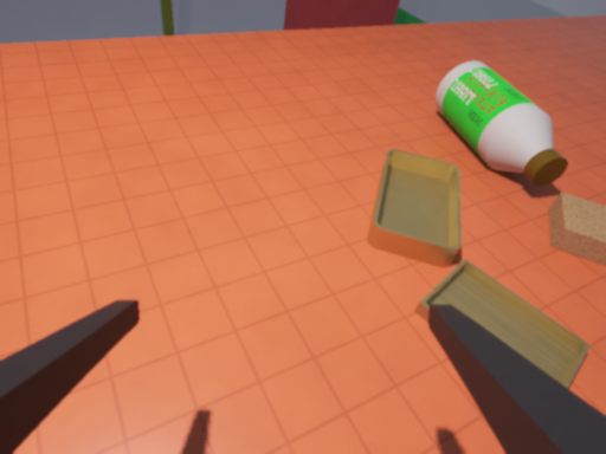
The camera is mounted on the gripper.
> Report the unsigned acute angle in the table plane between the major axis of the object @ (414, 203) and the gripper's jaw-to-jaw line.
around 76°
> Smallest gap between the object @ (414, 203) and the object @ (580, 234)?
around 7.9cm
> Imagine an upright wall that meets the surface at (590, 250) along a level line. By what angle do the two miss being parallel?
around 0°
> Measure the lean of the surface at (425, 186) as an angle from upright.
around 90°
